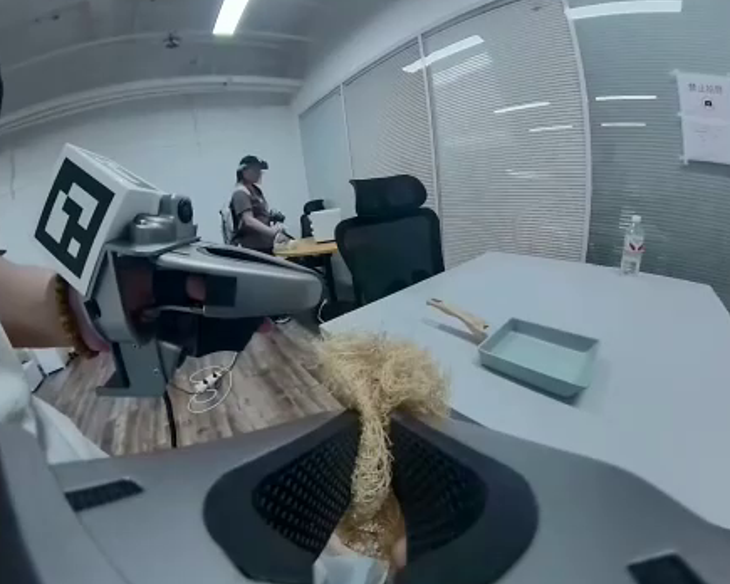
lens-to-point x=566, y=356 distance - 341 mm
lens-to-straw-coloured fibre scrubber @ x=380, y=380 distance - 109 mm
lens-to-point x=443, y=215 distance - 1619 mm
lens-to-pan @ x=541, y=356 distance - 359 mm
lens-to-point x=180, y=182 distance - 2233 mm
